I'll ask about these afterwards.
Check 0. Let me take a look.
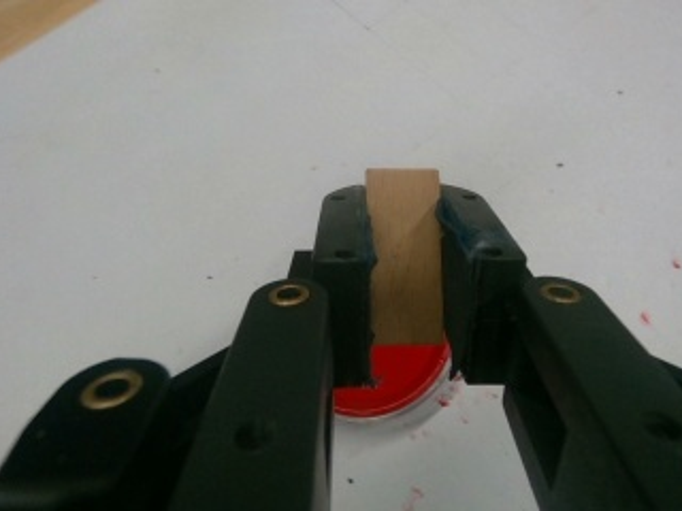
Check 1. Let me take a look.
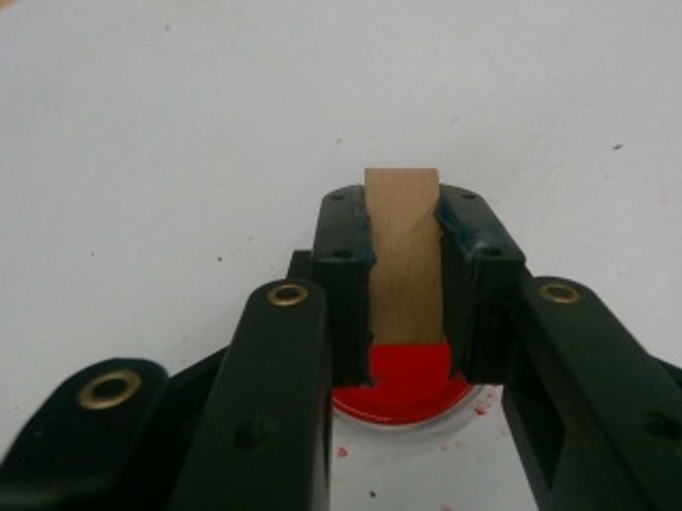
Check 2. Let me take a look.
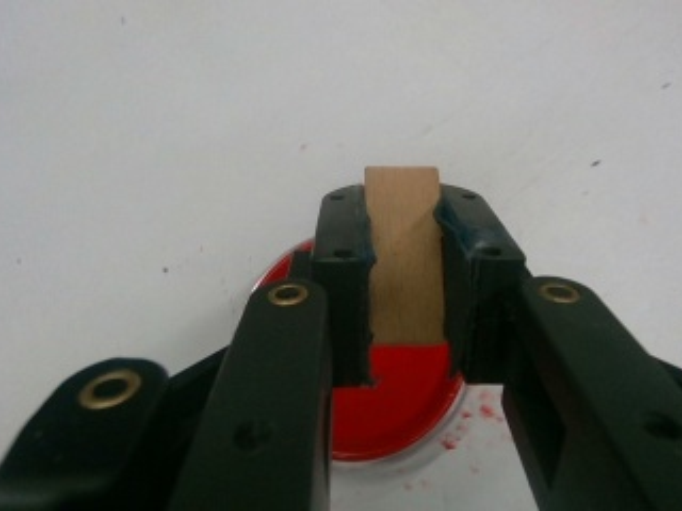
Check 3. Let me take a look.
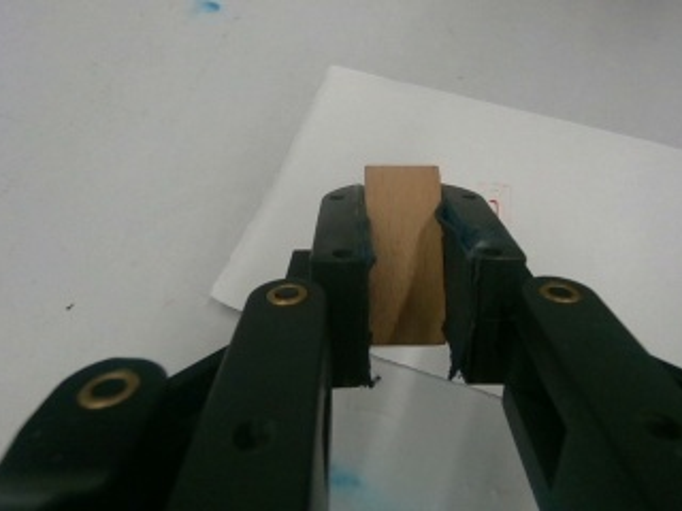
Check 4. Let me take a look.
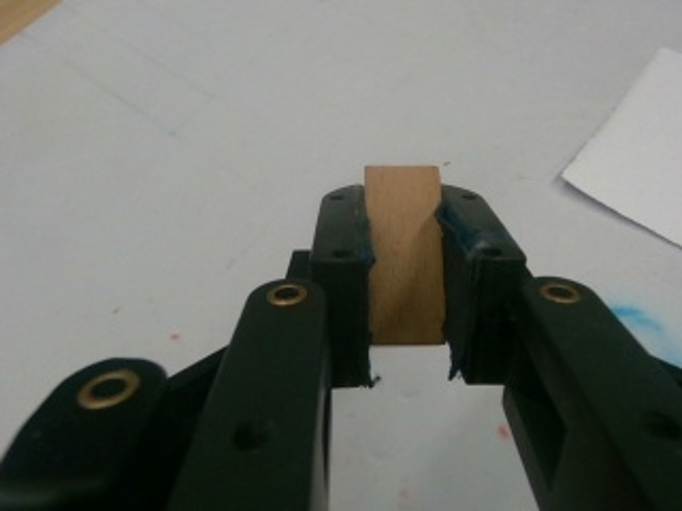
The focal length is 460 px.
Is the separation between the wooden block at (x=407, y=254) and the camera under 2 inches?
No
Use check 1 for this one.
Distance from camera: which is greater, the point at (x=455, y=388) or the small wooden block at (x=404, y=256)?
point at (x=455, y=388)
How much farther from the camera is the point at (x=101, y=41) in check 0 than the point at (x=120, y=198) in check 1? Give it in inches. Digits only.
3.1
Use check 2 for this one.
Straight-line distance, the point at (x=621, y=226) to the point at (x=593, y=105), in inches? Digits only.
2.3
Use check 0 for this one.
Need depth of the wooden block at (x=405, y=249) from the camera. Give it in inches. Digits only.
4.0
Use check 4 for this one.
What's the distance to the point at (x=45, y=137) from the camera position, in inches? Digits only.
10.5
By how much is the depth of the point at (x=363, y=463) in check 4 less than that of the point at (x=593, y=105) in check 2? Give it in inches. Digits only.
1.1
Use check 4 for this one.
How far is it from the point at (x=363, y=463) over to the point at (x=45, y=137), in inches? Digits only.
9.5
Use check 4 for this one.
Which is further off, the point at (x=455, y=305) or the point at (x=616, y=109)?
point at (x=616, y=109)
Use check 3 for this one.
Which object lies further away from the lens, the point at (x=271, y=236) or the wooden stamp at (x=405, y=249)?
point at (x=271, y=236)
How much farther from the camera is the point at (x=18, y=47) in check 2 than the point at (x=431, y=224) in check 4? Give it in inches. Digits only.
5.7
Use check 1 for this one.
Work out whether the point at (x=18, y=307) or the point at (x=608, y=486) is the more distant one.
point at (x=18, y=307)
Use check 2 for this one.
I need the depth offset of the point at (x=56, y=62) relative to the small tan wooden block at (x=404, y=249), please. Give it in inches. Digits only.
5.4
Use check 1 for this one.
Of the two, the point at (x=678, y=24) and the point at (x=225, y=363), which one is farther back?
point at (x=678, y=24)
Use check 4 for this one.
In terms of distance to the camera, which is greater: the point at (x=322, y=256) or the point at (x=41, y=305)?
point at (x=41, y=305)
